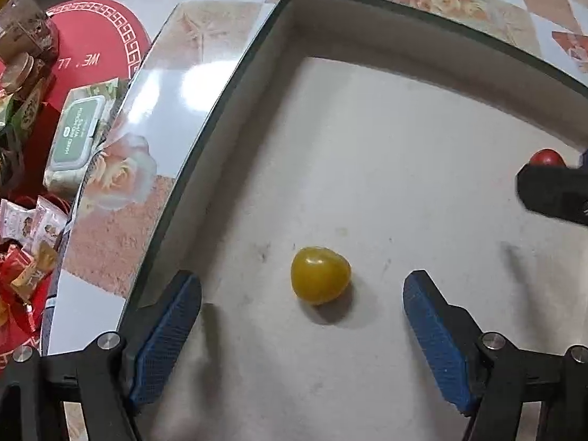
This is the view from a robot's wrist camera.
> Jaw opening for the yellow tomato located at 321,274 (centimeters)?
2.2 cm
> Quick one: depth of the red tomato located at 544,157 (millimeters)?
127 mm
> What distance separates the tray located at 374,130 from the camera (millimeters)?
153 mm
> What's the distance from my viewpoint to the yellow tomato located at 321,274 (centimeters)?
11.2 cm
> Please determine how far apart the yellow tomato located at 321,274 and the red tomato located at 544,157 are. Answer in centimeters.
12.1 cm
